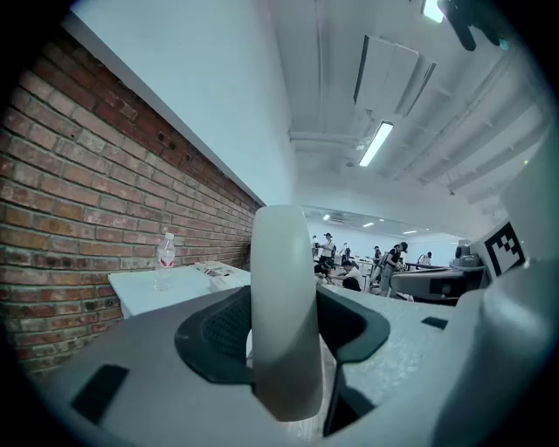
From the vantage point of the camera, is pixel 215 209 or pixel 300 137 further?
pixel 300 137

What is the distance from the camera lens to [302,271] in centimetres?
8.6

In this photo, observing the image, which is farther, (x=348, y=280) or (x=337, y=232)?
(x=337, y=232)

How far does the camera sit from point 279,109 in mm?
1369

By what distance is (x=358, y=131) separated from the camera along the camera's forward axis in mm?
1883

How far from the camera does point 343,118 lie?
5.679 ft

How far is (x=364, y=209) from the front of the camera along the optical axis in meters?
3.15

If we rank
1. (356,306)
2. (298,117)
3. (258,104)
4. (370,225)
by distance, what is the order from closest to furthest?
(356,306)
(258,104)
(298,117)
(370,225)

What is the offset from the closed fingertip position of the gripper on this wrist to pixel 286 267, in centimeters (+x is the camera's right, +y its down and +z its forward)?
(-0.4, -2.3, -2.4)

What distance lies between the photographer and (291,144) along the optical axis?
2282 mm

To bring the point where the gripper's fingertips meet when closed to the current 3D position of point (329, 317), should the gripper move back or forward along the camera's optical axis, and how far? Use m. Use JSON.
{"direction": "back", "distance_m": 0.042}

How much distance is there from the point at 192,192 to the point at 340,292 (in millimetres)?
873

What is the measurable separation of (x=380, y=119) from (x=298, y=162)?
7.139ft

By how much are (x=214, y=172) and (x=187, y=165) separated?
0.23 metres

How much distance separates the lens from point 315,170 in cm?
347.9

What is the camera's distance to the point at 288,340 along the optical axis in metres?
0.07

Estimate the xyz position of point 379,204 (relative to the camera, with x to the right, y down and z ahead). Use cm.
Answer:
(266.8, -48.5, 306.6)

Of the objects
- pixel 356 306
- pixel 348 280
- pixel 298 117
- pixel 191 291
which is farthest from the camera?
pixel 348 280

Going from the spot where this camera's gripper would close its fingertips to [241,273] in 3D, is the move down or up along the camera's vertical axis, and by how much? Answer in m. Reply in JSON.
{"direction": "down", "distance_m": 0.310}

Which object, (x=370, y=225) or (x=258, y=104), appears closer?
(x=258, y=104)

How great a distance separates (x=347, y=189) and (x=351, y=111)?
2.04 metres

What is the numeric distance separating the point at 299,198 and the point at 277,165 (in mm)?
1876

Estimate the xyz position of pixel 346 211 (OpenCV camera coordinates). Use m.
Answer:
(1.722, -0.288, 3.251)

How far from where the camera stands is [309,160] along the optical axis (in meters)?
3.09

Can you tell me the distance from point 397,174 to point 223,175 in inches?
158.96

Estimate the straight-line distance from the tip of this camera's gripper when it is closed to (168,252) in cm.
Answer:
51.6

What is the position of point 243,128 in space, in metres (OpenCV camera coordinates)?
(-0.272, -0.683, 0.820)
